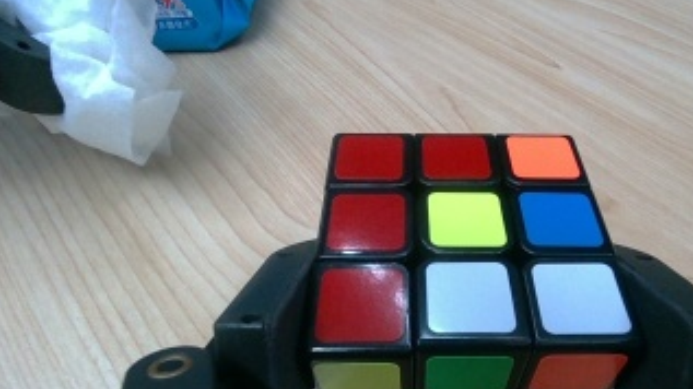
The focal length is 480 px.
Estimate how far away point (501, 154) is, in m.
0.095
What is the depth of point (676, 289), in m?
0.071
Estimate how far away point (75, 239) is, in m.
0.170
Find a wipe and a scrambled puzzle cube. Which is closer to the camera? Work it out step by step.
Wipe: at (101, 60), depth ~ 14.6 cm
Scrambled puzzle cube: at (462, 289), depth ~ 7.4 cm
Depths: 7.4 < 14.6
Closer: scrambled puzzle cube
